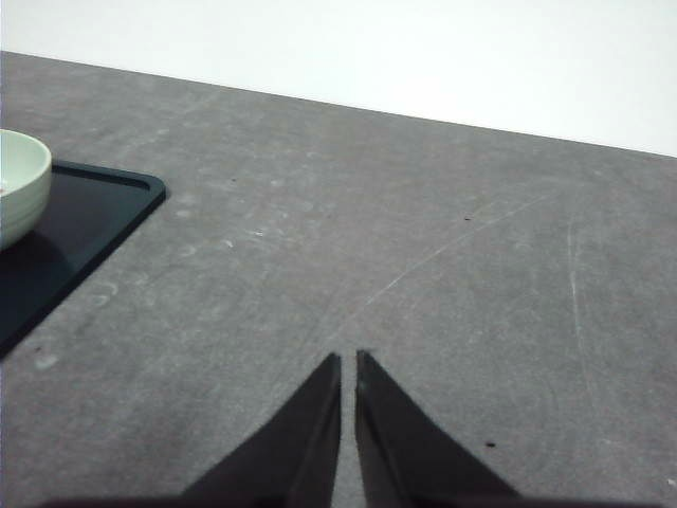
1. Find out if the point at 148,236 is farther than 81 cm from the camera
Return a boolean.
False
2. what is distance of the point at 444,161 to the camera
Roughly is fine.
Somewhere near 57 cm.
3. Given 30 cm, is the point at 90,433 nearer the camera than that? Return a boolean.
True
4. what is distance of the point at 532,139 to the camera
Roughly is fine.
Roughly 68 cm.
5. Could you estimate how much farther the point at 659,44 is from the camera than the point at 2,290? Roughly is fine.
By about 33 cm.
6. Tell me how far into the scene the point at 33,64 sits, measured from the camera. Roughly is fine.
69 cm from the camera.
